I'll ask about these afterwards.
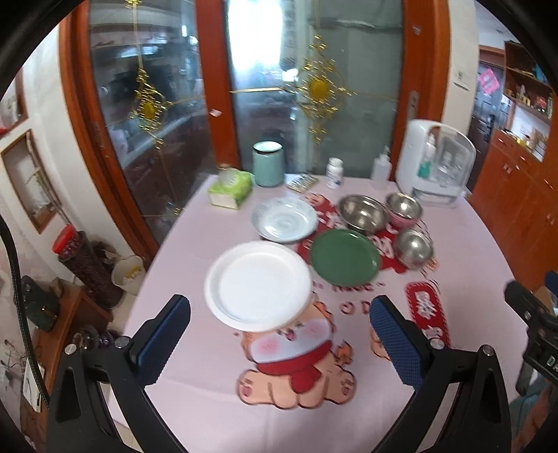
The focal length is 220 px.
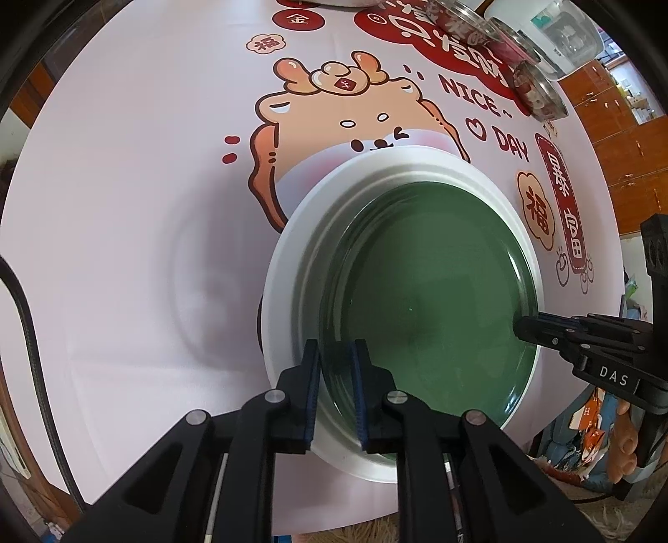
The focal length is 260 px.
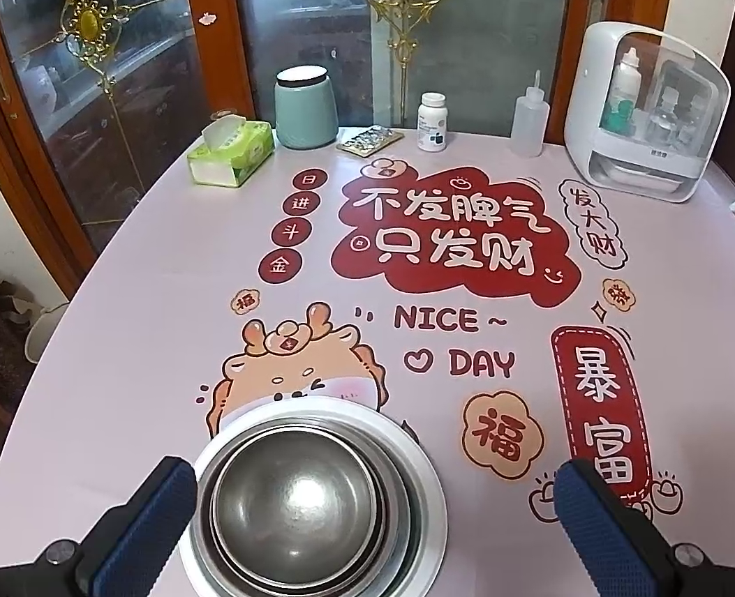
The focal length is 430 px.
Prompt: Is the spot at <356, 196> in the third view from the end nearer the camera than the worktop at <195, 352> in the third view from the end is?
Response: No.

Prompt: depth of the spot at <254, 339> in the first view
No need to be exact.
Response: It's about 15 inches away.

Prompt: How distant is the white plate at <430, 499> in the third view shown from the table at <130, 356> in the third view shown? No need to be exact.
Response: It's about 15 inches.

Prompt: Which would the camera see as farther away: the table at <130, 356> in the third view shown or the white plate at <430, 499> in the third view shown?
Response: I think the table.

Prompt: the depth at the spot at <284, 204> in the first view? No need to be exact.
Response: It's roughly 25 inches from the lens.

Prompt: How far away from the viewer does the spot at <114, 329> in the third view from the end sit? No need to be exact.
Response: 40 inches.

